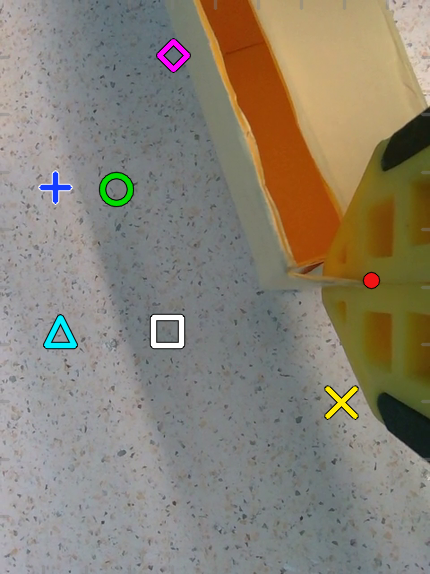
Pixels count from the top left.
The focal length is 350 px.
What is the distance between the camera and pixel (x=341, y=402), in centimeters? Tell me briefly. Around 19 centimeters.
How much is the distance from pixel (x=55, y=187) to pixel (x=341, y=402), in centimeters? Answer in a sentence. That's roughly 22 centimeters.
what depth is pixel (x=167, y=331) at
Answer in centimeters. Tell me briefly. Roughly 21 centimeters.
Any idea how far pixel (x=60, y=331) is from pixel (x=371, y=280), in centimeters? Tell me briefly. About 20 centimeters.
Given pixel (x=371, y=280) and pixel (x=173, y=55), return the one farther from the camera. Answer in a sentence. My answer is pixel (x=173, y=55).
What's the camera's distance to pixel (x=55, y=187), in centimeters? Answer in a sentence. Its depth is about 23 centimeters.
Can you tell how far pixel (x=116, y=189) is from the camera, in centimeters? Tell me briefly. 22 centimeters from the camera.
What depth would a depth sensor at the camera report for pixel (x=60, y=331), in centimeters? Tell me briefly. Approximately 22 centimeters.
